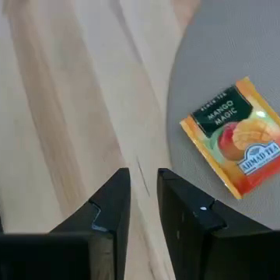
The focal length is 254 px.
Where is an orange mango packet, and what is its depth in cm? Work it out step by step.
Location: (243, 135)
Endpoints: (215, 96), (271, 175)
Size in pixels = √((271 - 215)² + (175 - 96)²) = 97 px
Physical size ≈ 7.4 cm
Depth = focal length · physical size / size in pixels = 254 · 7.4 / 97 = 19.4 cm
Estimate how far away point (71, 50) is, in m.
0.26
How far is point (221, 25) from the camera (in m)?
0.22
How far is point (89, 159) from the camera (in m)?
0.23
